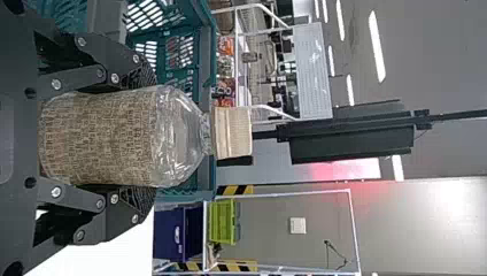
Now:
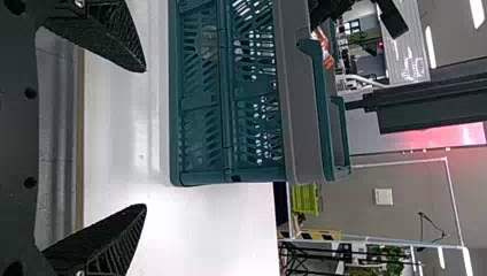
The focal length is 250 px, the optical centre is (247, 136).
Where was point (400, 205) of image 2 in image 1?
[312, 234]
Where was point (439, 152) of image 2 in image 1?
[345, 184]
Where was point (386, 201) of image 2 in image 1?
[300, 230]
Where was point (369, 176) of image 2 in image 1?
[285, 205]
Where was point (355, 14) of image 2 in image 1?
[292, 55]
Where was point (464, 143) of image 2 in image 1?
[364, 176]
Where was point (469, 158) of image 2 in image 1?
[367, 190]
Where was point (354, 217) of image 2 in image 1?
[270, 247]
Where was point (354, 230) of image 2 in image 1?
[269, 260]
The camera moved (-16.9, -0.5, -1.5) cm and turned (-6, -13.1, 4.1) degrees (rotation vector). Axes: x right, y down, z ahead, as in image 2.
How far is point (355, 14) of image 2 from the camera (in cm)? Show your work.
In image 1: (292, 55)
Lens distortion: small
With the camera's turn undone = (292, 55) rotated by (6, 13.1, -4.1) degrees = (350, 12)
Shift in x = 350 - 355 = -5 px, too small to triangulate
Depth: about 798.0 cm
